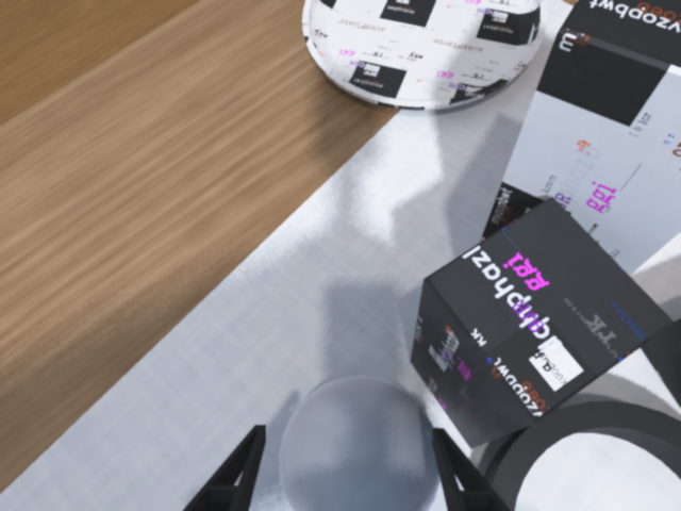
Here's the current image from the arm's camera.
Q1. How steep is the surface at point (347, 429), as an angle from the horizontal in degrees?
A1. 16 degrees

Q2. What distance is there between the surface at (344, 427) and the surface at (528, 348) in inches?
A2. 3 inches

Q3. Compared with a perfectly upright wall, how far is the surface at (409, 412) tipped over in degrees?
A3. 37 degrees

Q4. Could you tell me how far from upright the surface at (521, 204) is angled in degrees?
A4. 0 degrees

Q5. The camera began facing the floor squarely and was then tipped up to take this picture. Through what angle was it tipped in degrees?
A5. 24 degrees

